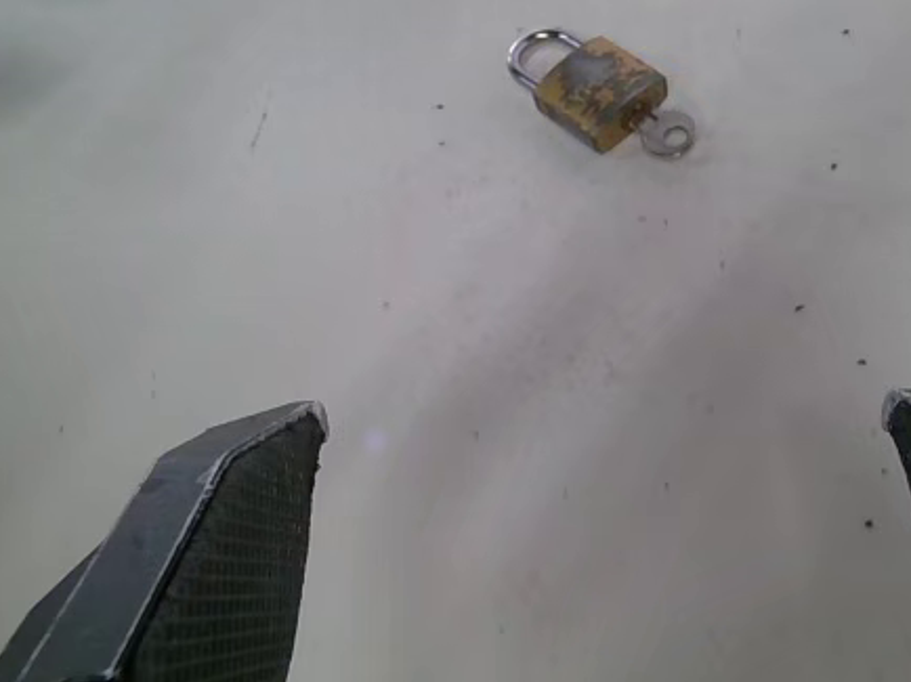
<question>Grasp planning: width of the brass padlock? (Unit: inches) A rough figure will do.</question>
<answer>1</answer>
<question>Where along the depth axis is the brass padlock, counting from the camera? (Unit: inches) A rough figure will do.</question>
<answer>7</answer>
